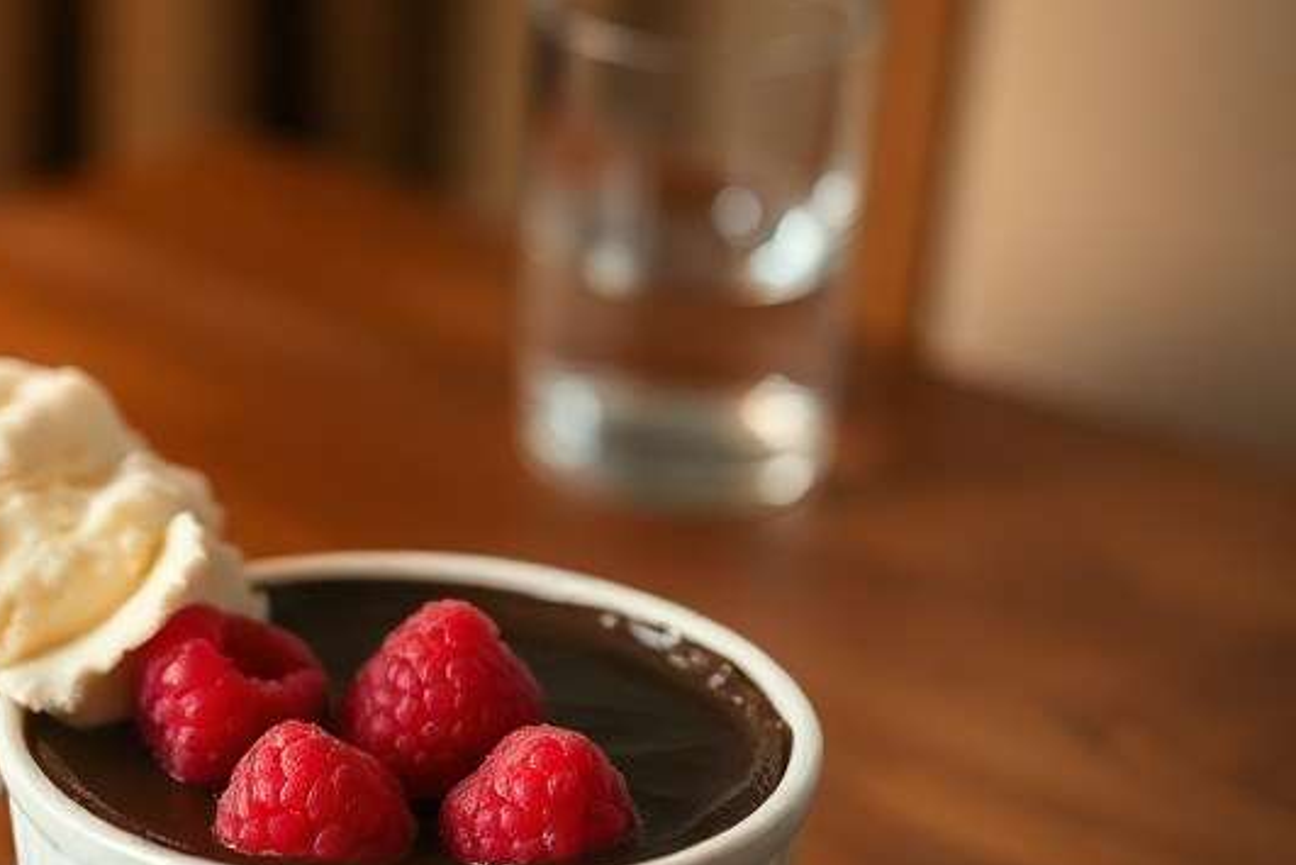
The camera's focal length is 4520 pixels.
Need the closer of the raspberry seen at (537, 802) and the drinking glass seen at (693, 222) to the camera. Answer: The raspberry.
Quick check: width of the raspberry seen at (537, 802)? Answer: Approximately 2.0 cm.
